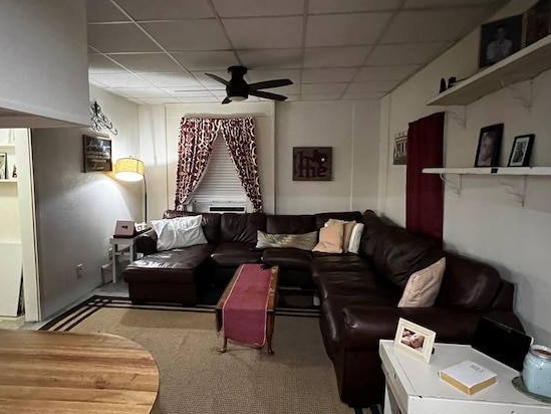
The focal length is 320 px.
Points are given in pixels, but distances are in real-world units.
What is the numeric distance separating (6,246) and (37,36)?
3116mm

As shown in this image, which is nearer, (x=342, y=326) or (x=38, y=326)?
(x=342, y=326)

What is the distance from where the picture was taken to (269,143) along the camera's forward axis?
4.98m

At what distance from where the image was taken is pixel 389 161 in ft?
14.7

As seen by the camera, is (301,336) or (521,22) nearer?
(521,22)

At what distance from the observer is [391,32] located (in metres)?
2.44

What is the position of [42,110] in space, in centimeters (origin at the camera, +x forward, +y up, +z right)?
(100, 31, -74)

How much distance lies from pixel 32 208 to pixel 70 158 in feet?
2.45

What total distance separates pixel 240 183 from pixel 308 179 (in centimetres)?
107

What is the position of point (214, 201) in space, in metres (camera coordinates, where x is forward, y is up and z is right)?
(5.16, 0.09, -0.99)

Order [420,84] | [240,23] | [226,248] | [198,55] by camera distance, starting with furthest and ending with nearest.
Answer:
[226,248] → [420,84] → [198,55] → [240,23]

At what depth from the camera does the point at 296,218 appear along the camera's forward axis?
461 centimetres

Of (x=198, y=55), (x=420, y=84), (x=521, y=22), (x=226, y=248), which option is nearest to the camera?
(x=521, y=22)

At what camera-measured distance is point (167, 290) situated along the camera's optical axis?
3.47 meters

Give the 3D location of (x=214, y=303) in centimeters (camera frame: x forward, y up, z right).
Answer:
(359, -107, -68)

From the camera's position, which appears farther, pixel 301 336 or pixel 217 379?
pixel 301 336

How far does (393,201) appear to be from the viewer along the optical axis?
4302mm

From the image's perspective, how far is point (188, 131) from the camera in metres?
4.94

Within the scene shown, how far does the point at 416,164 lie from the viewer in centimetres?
337

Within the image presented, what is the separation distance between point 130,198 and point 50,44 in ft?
13.4

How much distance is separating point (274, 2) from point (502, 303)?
7.53 feet

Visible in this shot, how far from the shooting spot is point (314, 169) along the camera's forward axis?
16.4 feet

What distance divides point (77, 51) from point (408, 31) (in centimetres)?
226
